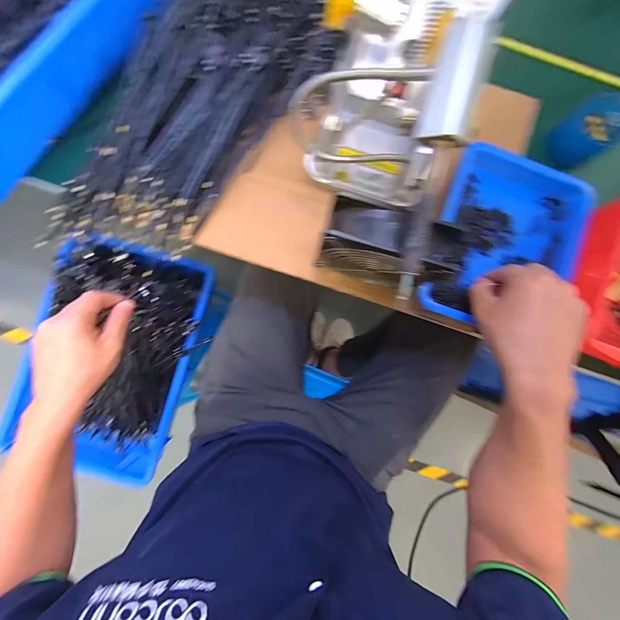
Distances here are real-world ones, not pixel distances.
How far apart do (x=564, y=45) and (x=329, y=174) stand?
54.6 cm

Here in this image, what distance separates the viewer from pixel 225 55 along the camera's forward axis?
1.034 ft

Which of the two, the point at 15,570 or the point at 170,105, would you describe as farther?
the point at 170,105

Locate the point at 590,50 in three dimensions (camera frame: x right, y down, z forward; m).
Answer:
(0.467, -0.432, 0.461)

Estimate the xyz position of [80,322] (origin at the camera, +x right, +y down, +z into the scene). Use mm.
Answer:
(-252, 14, 304)

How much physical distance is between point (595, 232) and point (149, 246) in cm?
53.8

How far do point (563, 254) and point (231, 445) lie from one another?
0.51m

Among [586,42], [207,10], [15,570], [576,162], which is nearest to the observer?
[15,570]

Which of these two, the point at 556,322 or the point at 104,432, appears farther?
the point at 104,432

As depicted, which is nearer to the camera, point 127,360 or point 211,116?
point 211,116

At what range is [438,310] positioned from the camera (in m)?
0.32

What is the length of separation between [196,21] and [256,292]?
350 millimetres

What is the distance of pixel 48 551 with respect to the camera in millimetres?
274

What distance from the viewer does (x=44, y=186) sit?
13.77 inches

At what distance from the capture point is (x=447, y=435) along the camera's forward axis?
2.826 ft

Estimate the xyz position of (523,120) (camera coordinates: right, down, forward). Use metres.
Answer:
(0.279, -0.248, 0.362)

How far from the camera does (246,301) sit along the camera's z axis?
1.629 feet

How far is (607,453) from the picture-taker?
0.38 metres

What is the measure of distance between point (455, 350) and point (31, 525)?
56.8cm

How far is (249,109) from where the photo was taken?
329 millimetres

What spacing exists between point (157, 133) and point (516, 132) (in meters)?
0.46

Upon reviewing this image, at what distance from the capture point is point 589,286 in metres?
0.32

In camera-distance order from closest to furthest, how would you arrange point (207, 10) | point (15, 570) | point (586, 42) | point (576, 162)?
point (15, 570) → point (207, 10) → point (576, 162) → point (586, 42)
